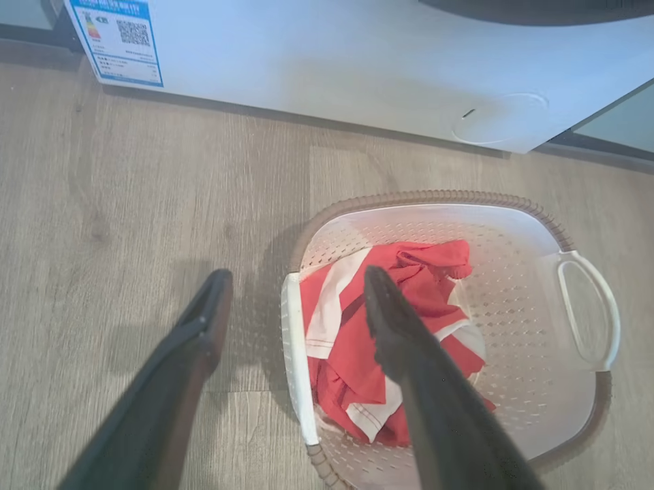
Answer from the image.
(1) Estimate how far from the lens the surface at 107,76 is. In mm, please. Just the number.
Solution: 344
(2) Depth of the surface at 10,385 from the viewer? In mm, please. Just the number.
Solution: 290
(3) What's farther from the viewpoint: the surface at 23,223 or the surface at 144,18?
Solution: surface at 23,223
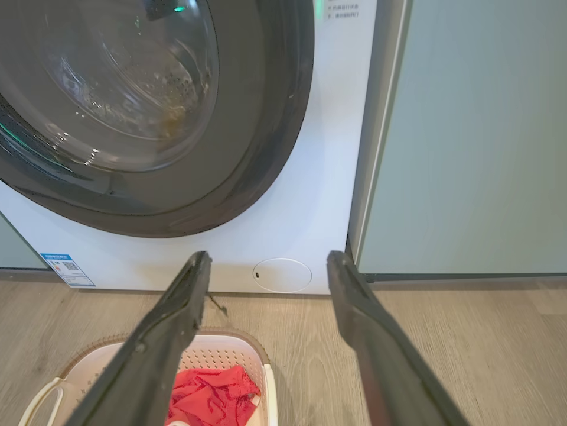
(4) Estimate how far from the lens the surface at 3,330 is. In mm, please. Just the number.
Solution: 583
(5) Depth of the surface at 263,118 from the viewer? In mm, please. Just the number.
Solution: 311
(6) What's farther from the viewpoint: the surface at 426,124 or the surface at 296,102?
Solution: surface at 426,124
